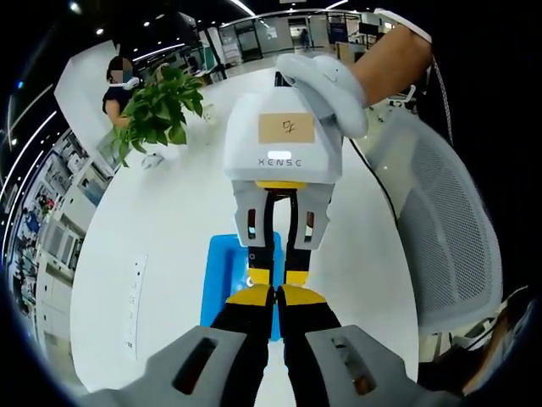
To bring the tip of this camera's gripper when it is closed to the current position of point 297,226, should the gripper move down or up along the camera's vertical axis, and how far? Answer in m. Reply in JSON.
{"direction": "up", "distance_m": 0.039}

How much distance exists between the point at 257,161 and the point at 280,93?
40 millimetres

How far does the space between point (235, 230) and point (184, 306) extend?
0.633 ft

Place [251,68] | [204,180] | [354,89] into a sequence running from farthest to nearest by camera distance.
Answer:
[251,68], [204,180], [354,89]

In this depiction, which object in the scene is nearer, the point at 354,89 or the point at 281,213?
the point at 354,89

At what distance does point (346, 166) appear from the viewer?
1.313 feet

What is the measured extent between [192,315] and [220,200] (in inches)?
10.44

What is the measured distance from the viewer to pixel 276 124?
0.257ft

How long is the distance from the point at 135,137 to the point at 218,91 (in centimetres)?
88.2

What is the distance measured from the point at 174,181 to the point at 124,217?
252 millimetres

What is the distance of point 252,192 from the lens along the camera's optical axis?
148 mm

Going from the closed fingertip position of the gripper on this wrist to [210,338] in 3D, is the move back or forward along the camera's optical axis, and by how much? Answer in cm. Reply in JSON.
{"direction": "back", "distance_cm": 6.8}

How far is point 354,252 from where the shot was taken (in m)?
0.28

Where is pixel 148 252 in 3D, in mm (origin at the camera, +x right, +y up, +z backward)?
(-324, -124, -363)

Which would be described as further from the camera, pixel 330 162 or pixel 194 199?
pixel 194 199

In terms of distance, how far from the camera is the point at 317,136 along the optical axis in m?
0.08

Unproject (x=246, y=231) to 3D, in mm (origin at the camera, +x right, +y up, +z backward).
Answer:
(-25, -25, -156)

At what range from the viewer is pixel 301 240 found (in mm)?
153

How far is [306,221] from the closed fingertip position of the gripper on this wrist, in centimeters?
6.0

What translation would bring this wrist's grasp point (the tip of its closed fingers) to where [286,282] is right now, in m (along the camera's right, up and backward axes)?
(0.007, -0.016, -0.042)

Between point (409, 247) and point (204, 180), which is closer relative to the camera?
point (409, 247)

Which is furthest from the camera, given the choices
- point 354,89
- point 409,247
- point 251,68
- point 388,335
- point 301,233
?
point 251,68

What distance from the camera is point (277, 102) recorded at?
8.0 cm

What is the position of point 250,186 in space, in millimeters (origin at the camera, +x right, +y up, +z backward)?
(-21, 15, -147)

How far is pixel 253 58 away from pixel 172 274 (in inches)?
246.84

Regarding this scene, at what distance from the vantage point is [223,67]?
1.31 m

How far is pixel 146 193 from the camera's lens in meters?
0.51
